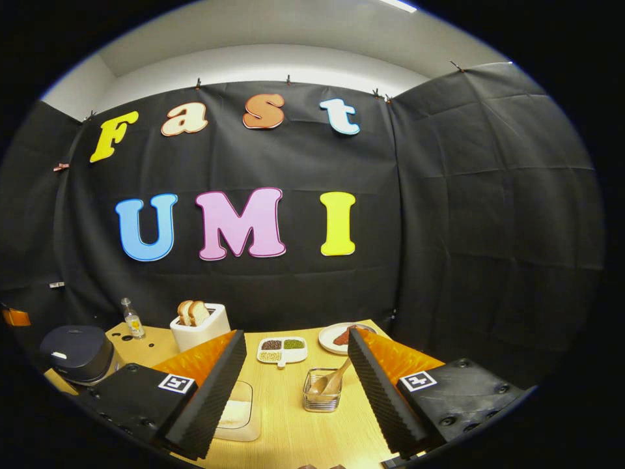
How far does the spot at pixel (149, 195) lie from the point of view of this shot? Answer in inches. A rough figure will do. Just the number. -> 26
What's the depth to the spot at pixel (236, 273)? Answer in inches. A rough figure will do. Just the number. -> 30
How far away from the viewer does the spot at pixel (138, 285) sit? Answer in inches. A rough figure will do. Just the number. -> 24
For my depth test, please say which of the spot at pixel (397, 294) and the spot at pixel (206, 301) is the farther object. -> spot at pixel (397, 294)
